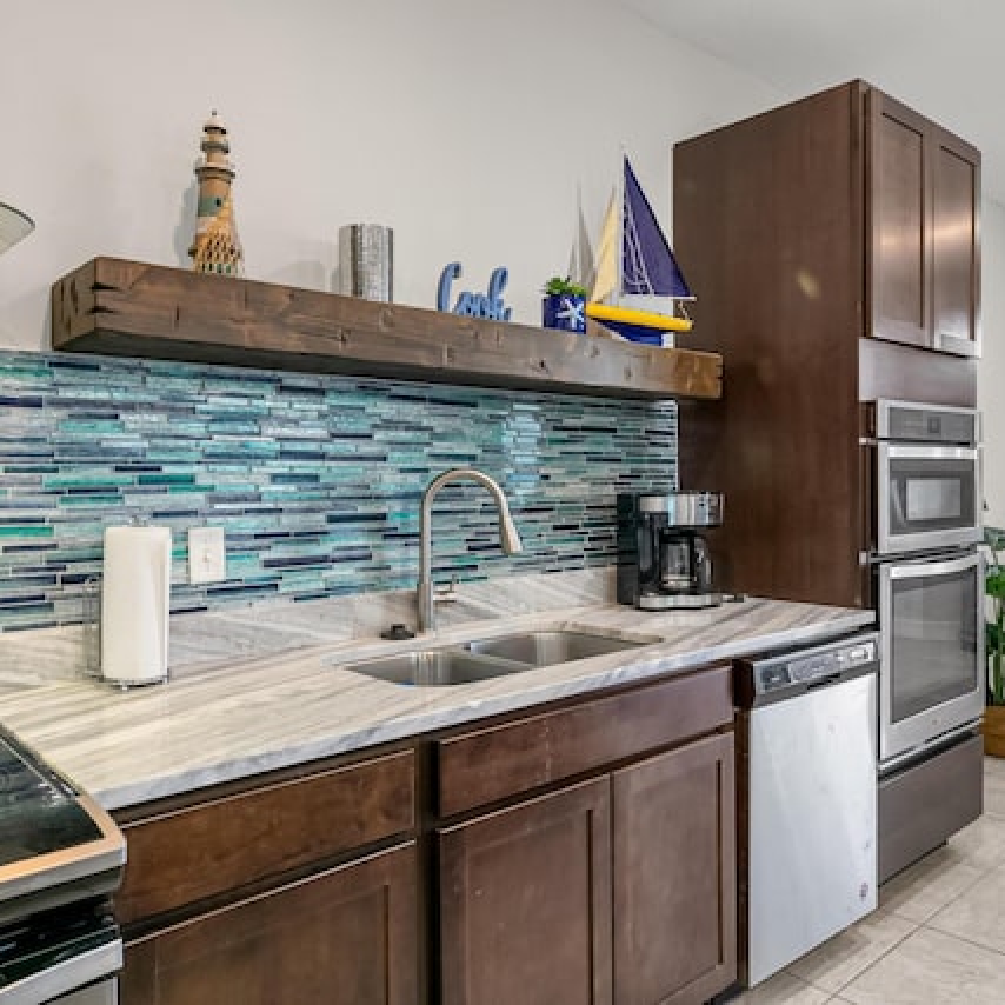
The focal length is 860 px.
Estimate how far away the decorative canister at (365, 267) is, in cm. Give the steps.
Endpoints: (365, 223), (365, 300)
Actual span ~ 17.1 cm
Span in the image = 300 - 223 = 77 px
Distance from the camera = focal length * actual span / span in the image = 860 * 17.1 / 77 = 191.0 cm
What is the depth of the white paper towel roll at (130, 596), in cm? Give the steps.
Endpoints: (137, 526), (133, 686)
Actual span ~ 29.0 cm
Span in the image = sqrt((137 - 133)**2 + (686 - 526)**2) = 160 px
Distance from the camera = focal length * actual span / span in the image = 860 * 29.0 / 160 = 155.9 cm
